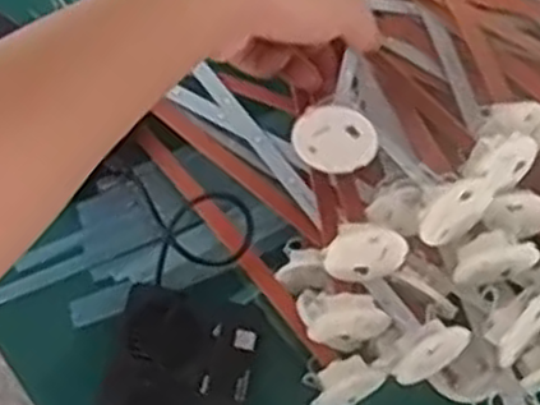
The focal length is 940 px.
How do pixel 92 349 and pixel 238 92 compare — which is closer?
pixel 92 349

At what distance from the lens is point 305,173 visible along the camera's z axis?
50.7cm

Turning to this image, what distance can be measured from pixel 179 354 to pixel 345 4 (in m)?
0.19

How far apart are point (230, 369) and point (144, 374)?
4.4cm

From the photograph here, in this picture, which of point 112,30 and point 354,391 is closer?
point 112,30

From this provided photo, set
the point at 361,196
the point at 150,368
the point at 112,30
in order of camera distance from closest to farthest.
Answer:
the point at 112,30 → the point at 150,368 → the point at 361,196

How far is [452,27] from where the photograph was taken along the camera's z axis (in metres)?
0.56

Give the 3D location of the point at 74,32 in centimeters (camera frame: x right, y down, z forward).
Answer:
(-7.7, -6.7, 36.4)

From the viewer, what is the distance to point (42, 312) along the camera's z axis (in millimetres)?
507

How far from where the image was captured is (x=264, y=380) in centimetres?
49.2

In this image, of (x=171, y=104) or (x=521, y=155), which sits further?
(x=171, y=104)

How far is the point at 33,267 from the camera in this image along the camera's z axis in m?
0.52

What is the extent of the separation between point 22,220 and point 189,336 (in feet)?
0.42

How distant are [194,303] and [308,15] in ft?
0.50

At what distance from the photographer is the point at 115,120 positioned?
1.278 ft

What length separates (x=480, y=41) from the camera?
1.786 feet

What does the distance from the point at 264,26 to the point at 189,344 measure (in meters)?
0.15

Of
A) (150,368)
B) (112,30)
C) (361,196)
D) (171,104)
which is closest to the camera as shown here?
(112,30)

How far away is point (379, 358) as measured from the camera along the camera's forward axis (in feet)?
1.56

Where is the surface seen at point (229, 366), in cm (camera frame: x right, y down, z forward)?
(-2.0, 8.1, 46.4)

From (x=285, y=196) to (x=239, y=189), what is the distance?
35mm

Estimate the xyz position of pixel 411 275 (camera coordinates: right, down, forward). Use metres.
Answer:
(0.068, 0.036, 0.478)

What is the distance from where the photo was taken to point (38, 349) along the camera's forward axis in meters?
0.50
